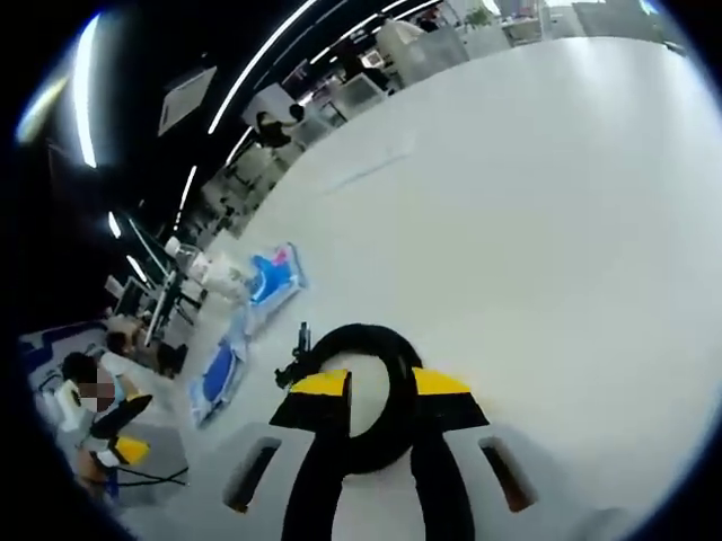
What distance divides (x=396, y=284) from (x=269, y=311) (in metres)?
0.170

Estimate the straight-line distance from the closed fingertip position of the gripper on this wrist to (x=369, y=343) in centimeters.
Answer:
2.5

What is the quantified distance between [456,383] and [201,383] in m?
0.421

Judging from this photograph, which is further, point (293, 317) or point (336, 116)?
point (336, 116)

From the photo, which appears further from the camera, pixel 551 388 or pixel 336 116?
pixel 336 116

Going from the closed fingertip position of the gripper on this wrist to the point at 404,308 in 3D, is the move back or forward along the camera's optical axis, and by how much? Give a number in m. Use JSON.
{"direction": "forward", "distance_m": 0.034}

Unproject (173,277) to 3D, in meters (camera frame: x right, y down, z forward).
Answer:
(-0.644, 0.047, 0.560)

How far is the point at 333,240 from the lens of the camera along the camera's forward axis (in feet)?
0.938

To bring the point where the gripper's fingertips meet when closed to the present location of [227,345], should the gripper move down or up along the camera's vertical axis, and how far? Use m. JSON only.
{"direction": "down", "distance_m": 0.068}

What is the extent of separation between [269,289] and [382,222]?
157 millimetres

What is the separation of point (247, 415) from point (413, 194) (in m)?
0.300

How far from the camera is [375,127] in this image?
1.683ft

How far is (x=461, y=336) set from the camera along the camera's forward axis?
0.408ft

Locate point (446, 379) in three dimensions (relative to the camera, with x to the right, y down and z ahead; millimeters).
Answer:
(32, 52, 94)

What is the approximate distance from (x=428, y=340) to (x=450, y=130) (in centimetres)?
27.8

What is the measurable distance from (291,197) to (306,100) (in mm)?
3329

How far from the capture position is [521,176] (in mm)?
159

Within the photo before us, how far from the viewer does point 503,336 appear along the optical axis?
4.27 inches

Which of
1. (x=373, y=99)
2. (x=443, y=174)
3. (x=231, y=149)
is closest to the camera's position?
(x=443, y=174)

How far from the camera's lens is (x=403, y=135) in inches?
14.31

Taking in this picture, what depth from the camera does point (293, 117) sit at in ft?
8.448

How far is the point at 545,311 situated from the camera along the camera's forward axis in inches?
3.93

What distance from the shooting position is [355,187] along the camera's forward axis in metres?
0.342

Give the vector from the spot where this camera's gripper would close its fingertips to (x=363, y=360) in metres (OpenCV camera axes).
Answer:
(-0.019, 0.012, 0.028)

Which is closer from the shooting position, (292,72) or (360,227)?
(360,227)

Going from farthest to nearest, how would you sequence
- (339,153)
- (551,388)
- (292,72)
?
(292,72) > (339,153) > (551,388)

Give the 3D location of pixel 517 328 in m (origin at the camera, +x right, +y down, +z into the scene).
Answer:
(0.074, 0.034, 0.106)
